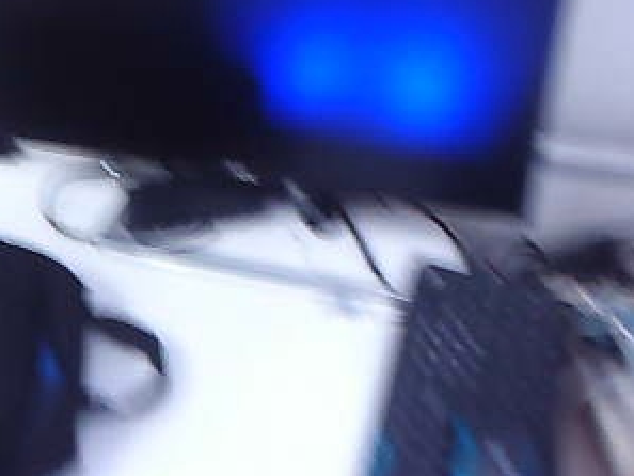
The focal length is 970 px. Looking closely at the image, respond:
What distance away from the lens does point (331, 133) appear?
85.4cm

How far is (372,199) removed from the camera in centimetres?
89.1

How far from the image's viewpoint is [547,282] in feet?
3.087

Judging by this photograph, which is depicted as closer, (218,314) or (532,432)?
(532,432)

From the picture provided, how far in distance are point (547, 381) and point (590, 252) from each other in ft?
0.671

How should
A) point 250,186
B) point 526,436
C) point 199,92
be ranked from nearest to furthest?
point 526,436
point 199,92
point 250,186

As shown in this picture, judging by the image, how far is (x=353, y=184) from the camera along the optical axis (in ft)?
2.897

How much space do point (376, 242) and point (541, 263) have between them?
0.533 ft

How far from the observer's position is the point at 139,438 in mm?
777

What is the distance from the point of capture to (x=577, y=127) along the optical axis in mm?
947

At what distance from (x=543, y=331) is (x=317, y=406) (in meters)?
0.208

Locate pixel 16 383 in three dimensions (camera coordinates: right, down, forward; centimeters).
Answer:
(-22.8, 10.9, 74.5)

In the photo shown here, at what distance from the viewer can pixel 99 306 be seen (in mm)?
894

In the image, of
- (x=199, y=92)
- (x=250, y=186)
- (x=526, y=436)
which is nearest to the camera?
(x=526, y=436)

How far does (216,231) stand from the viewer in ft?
3.222

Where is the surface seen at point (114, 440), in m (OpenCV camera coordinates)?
(-0.158, 0.157, 0.774)

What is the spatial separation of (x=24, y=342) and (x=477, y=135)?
40.7cm

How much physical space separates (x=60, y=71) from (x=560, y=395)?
52.3 centimetres

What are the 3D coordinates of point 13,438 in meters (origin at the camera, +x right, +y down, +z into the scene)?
(-0.219, 0.143, 0.714)

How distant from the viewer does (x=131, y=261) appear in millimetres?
945

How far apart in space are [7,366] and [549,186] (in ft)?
1.759

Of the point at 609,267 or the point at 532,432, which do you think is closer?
the point at 532,432

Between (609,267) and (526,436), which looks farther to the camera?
(609,267)
